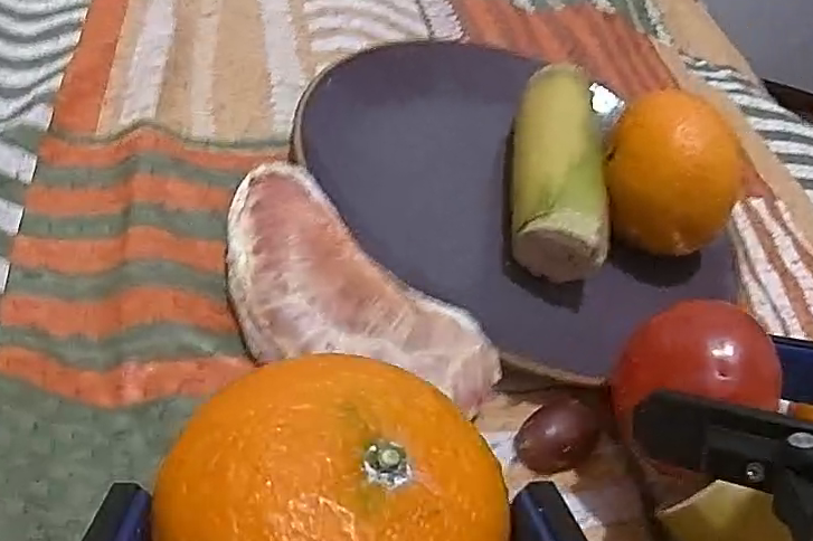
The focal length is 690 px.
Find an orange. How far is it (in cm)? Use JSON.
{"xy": [332, 509], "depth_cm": 9.8}
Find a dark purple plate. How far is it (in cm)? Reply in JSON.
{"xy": [400, 131], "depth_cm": 27.9}
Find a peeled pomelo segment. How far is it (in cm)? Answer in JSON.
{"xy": [308, 292], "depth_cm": 19.5}
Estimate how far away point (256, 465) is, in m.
0.10
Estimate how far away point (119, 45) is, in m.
0.28
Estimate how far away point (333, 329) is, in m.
0.19
